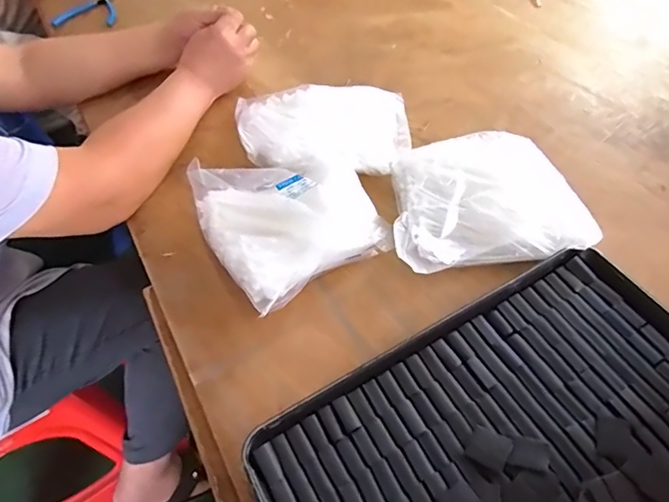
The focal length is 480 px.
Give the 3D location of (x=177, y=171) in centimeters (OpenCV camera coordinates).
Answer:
(-21.0, -10.7, 66.7)

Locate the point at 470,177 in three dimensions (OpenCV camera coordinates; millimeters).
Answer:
(154, -83, 532)

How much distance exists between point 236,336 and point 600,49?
0.710 metres

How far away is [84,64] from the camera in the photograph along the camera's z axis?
2.543 ft

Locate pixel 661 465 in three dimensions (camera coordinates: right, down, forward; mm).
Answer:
(249, 163, 345)

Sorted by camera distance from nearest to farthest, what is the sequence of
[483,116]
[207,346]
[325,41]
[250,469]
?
[250,469]
[207,346]
[483,116]
[325,41]

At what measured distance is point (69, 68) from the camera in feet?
2.529

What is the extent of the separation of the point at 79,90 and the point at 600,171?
2.546 ft

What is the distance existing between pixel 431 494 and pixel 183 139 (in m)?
0.547

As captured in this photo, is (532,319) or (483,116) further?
(483,116)

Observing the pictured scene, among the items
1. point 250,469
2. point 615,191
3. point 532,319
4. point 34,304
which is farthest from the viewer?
point 34,304

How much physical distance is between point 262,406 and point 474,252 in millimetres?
256

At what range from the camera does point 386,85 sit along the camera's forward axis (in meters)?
0.753

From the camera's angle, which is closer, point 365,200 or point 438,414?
point 438,414

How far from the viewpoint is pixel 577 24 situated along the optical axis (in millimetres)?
796

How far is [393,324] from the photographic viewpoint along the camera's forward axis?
1.557 ft

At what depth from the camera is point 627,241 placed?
0.498 meters

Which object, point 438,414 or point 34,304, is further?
point 34,304

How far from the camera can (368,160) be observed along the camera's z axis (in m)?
0.603

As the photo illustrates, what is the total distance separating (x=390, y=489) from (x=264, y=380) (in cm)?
15.0

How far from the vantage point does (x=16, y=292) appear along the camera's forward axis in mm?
762

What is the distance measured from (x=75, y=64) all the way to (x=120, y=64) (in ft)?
0.202

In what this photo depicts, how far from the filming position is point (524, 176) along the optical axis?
0.518 meters
